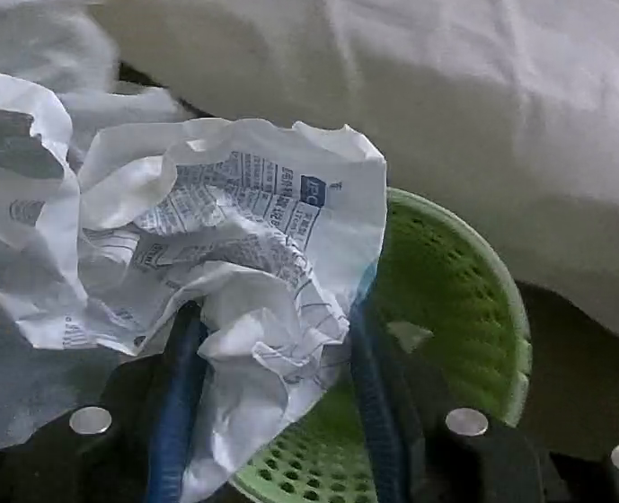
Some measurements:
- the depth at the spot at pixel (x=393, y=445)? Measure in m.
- 0.079 m.
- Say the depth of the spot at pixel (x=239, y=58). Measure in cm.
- 47.6 cm.
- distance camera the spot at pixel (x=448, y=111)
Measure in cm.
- 44.7 cm.
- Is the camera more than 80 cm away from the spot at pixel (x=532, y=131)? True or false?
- False.
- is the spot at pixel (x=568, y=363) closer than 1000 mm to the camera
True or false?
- True.
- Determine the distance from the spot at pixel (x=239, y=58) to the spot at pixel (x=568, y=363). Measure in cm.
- 66.2 cm.
